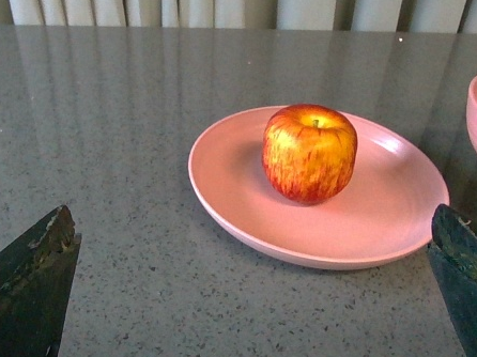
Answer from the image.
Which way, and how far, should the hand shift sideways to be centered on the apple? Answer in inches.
Right: 2.4 inches.
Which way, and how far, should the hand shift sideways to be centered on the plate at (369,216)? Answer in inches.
Right: 4.4 inches.
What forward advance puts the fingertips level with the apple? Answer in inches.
6.5 inches.
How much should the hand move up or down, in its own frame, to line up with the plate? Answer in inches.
Down: 5.9 inches.
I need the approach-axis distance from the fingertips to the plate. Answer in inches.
6.4 inches.
